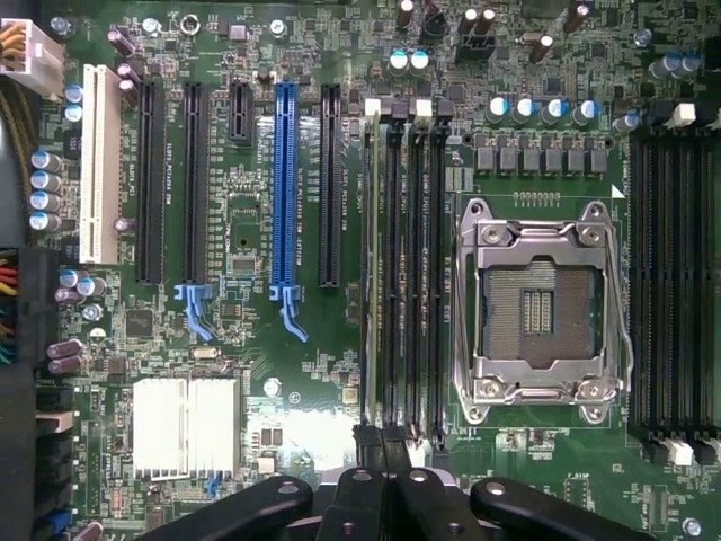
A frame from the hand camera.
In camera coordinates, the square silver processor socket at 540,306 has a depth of 8.1 inches.
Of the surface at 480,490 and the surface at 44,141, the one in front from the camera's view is the surface at 480,490.
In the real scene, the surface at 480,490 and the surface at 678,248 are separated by 6.7 inches, point to point.
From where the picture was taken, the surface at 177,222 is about 8.1 inches away.
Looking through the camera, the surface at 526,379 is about 7.9 inches away.
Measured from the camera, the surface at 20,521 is 6.9 inches away.
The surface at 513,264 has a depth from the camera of 7.9 inches.
